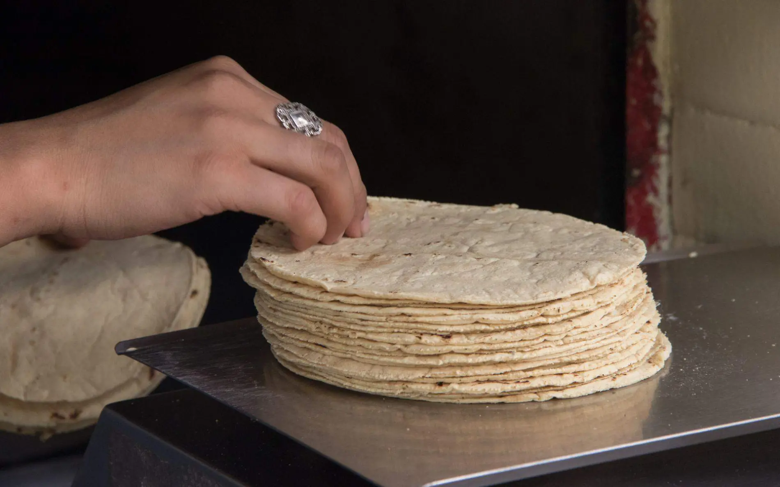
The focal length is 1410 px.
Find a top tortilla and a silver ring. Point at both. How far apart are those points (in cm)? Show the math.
Top tortilla: at (455, 253), depth ≈ 52.3 cm
Silver ring: at (299, 118), depth ≈ 52.8 cm
Offset in the image plane ≈ 7.7 cm
Depth offset = 52.8 - 52.3 = 0.5 cm
Distance = √(offset in the image plane² + depth offset²) = √(7.7² + 0.5²) = 7.7 cm
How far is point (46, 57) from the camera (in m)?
0.652
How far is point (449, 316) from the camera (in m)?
0.477
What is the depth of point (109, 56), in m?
0.668
